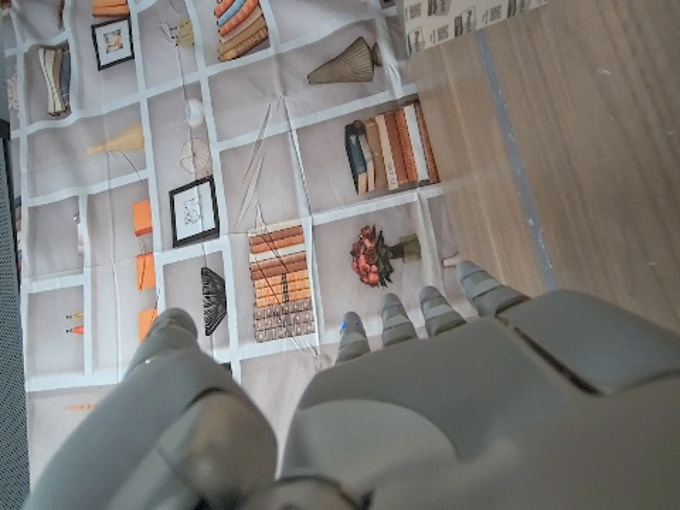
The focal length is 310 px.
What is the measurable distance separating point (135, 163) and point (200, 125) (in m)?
0.152

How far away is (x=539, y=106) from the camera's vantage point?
0.654 ft

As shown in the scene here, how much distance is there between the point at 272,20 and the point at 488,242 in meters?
0.566

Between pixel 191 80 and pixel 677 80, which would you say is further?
pixel 191 80

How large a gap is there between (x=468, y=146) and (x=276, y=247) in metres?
0.339

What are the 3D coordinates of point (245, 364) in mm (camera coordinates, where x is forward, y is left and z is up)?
(533, 161, -172)

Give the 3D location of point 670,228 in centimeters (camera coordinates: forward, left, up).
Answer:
(12.8, -13.4, 1.0)

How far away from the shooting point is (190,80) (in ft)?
2.088

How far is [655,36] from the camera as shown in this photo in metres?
0.118

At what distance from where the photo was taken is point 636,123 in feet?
0.436

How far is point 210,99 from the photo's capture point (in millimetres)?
621

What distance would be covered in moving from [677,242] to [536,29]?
0.132 metres

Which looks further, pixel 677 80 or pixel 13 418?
pixel 13 418

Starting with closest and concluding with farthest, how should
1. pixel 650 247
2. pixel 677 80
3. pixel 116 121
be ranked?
pixel 677 80
pixel 650 247
pixel 116 121

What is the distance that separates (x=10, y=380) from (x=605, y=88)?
165.7 cm

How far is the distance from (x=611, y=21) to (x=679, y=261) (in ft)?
0.314

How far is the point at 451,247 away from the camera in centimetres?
50.0

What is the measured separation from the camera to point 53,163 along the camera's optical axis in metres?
0.673

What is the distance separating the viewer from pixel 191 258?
580 mm

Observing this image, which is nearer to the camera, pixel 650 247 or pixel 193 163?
pixel 650 247

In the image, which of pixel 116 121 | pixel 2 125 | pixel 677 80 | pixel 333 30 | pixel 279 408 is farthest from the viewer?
pixel 2 125

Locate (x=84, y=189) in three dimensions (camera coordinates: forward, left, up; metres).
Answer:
(0.648, 0.522, 0.123)

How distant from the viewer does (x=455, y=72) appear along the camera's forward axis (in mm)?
332
